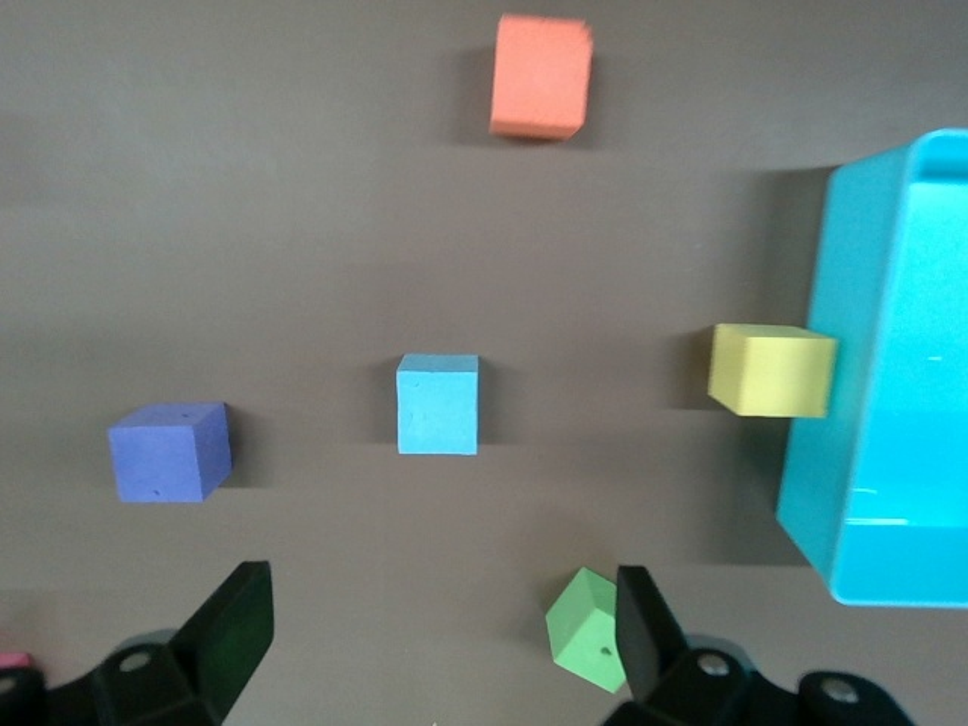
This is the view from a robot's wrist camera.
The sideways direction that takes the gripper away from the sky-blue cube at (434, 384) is right.
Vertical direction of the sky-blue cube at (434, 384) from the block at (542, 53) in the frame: down
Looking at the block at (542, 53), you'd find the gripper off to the left in this shot.
